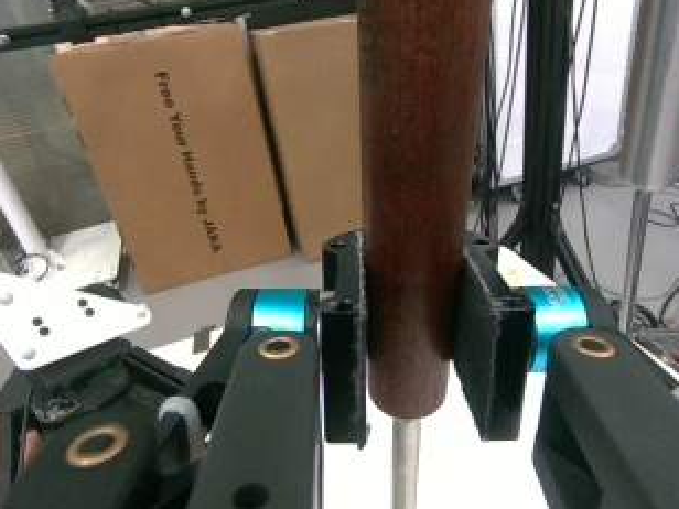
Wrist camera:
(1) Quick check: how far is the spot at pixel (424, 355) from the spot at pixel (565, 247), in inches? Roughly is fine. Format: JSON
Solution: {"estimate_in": 59}
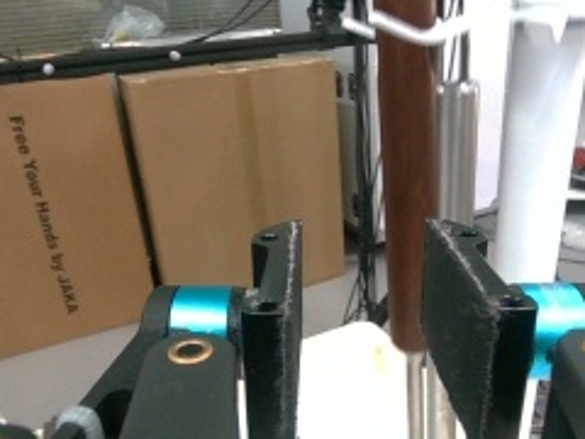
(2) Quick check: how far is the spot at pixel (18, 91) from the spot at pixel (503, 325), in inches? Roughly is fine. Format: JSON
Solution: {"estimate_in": 75}
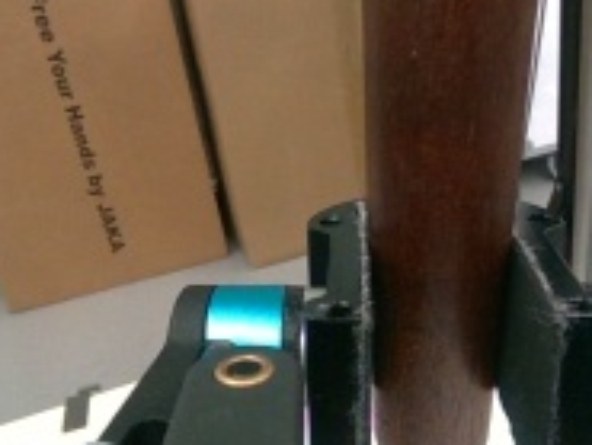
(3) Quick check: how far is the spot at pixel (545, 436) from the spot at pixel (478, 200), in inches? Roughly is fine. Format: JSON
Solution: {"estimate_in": 1}
